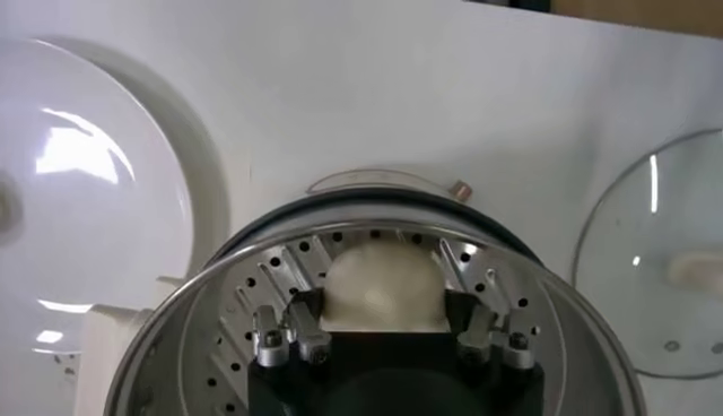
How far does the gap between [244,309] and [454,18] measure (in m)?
0.32

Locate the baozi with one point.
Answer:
(382, 283)

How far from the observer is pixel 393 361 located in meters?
0.15

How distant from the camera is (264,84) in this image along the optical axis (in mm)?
361

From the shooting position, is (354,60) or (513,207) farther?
(513,207)

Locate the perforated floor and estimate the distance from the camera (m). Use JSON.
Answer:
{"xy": [260, 283], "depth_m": 0.256}

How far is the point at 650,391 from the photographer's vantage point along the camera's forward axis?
444 millimetres

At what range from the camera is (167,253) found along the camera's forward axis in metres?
0.39

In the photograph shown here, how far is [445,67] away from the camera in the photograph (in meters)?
0.36

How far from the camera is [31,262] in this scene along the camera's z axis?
1.309 feet

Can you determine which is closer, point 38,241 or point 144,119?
point 144,119

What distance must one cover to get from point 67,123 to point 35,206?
0.10m

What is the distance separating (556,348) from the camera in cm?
26.5

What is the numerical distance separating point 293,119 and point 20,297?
1.200 ft

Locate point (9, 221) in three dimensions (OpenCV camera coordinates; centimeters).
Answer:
(-37.6, 1.2, 38.8)

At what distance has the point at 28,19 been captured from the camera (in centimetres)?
34.3

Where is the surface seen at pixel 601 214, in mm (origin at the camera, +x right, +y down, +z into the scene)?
(250, 5, 389)

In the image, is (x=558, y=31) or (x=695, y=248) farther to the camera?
(x=695, y=248)

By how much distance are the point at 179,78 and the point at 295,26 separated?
124 millimetres
